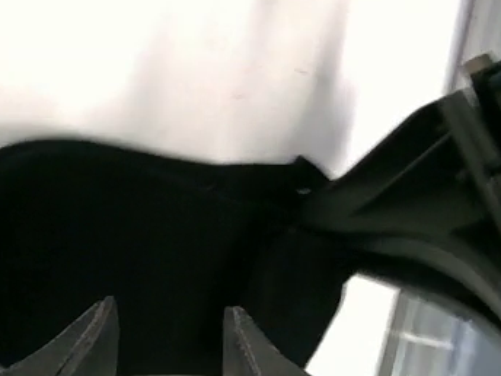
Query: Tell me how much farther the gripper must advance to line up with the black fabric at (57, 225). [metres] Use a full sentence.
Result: Along where the gripper points, the separation between its tips and the black fabric at (57, 225) is 0.049 metres.
